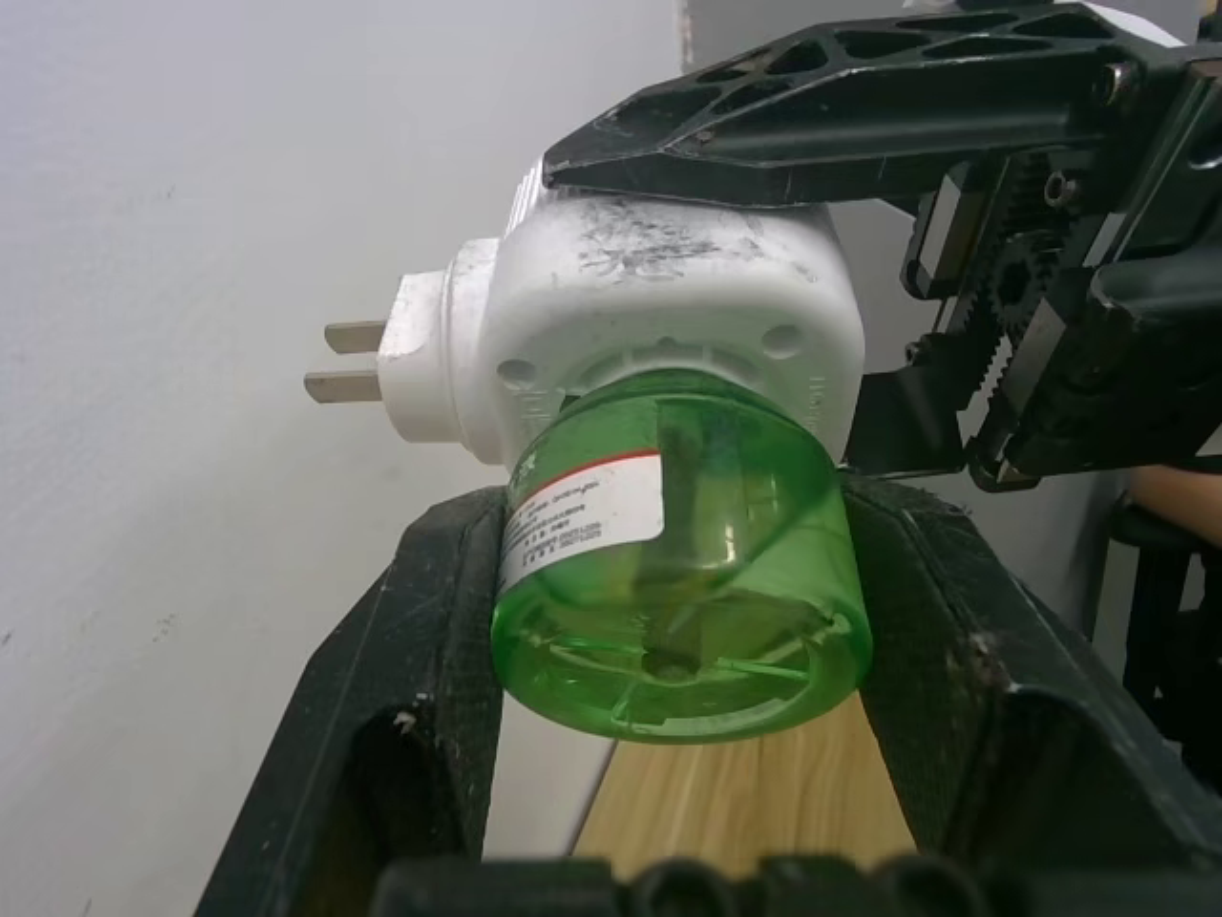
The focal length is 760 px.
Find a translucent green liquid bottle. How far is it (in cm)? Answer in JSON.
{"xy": [674, 566], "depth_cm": 7.1}
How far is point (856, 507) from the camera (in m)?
0.09
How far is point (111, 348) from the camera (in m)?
0.22
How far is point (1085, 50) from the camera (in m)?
0.09
